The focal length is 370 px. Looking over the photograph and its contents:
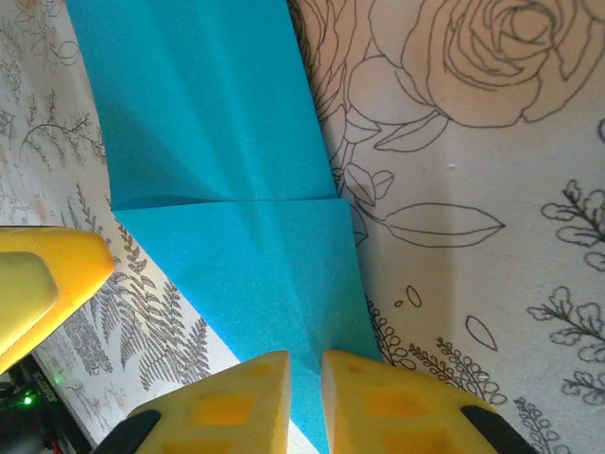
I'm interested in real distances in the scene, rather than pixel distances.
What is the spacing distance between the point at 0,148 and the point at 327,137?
0.26m

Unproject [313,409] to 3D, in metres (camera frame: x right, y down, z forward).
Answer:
(0.002, 0.050, 0.100)

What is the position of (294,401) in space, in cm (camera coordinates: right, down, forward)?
(-0.3, 4.9, 10.3)

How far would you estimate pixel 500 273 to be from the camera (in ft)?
0.20

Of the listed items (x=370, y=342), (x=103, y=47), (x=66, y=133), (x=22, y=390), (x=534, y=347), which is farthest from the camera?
(x=22, y=390)

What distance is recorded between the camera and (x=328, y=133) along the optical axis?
7.5cm

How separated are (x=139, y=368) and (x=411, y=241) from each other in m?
0.17

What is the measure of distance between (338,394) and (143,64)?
0.10m

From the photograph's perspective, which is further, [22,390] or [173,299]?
[22,390]

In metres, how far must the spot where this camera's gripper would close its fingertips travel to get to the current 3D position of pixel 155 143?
0.08

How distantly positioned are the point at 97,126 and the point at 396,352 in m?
0.13

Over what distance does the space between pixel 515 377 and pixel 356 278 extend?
0.03m

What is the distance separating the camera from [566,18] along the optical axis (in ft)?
0.15

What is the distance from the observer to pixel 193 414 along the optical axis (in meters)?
0.06

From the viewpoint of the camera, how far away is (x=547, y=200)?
5.4 cm

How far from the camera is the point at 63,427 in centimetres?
32.6

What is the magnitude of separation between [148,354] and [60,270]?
0.197ft

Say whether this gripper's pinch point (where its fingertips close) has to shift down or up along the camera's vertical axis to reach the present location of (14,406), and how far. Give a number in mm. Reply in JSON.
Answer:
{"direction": "down", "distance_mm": 131}

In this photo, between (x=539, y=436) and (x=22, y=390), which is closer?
(x=539, y=436)

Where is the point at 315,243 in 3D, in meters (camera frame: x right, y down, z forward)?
(0.002, 0.004, 0.083)

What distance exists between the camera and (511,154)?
0.06 m

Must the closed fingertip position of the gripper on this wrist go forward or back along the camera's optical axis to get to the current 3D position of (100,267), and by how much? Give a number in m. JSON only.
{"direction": "forward", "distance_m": 0.043}

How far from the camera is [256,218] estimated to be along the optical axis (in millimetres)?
93

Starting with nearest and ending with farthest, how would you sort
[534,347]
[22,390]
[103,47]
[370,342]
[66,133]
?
[534,347] → [370,342] → [103,47] → [66,133] → [22,390]

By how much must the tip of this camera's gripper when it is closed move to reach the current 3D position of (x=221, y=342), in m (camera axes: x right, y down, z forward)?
(-0.029, 0.004, 0.031)

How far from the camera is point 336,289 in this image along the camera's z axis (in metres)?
0.08

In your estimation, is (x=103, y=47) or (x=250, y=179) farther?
(x=103, y=47)
